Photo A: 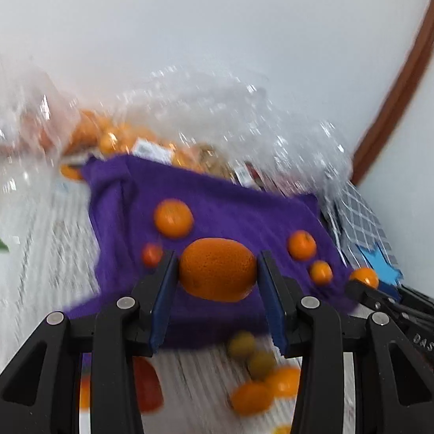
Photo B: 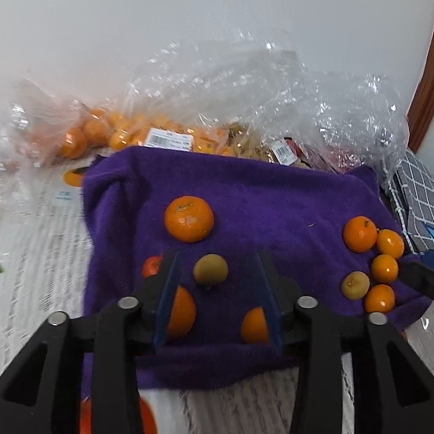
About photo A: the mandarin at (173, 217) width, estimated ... 0.042 meters
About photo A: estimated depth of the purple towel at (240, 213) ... 0.365 meters
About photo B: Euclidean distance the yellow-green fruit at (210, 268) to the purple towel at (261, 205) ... 0.120 meters
